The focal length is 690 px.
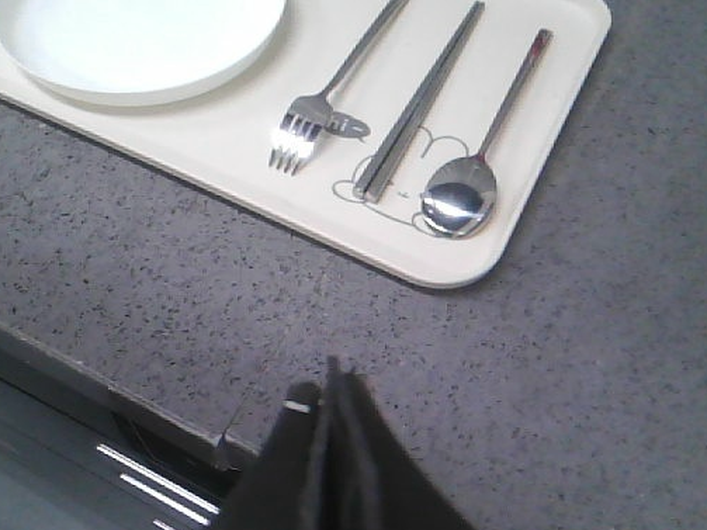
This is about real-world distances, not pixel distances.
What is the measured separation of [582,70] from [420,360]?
219 mm

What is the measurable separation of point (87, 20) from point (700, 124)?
0.384 metres

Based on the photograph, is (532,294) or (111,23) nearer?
(532,294)

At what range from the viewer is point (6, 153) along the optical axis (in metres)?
0.381

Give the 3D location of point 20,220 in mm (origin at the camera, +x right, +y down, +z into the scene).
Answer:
(-175, -24, 357)

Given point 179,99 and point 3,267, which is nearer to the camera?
point 3,267

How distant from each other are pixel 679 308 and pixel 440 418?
0.442 ft

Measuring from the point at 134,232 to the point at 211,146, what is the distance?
0.069 metres

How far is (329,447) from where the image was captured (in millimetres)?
91

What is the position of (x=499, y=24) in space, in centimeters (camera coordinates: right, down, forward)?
(9.7, -15.9, 46.1)

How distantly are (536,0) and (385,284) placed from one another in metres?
0.253

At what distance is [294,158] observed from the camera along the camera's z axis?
0.388 metres

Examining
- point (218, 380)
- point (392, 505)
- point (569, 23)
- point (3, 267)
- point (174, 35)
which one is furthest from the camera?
point (569, 23)

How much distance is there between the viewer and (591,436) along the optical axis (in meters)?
0.312

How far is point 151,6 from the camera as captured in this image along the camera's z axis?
1.473 ft

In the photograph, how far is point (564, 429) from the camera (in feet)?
1.028

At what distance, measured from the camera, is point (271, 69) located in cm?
42.6

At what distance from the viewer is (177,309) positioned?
33.4cm

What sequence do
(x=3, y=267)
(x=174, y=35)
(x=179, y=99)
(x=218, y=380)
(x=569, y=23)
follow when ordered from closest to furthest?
(x=218, y=380) → (x=3, y=267) → (x=179, y=99) → (x=174, y=35) → (x=569, y=23)

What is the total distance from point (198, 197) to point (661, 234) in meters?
0.246

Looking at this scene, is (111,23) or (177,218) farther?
(111,23)

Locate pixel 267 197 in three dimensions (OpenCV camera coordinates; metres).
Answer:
(-0.047, -0.037, 0.372)

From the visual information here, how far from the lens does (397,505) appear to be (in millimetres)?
78
